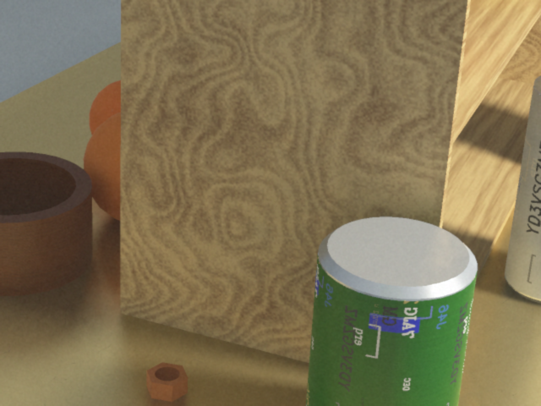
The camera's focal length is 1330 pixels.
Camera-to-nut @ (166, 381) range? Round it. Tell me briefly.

Looks like 69 centimeters.

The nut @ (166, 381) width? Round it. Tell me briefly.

2 centimeters

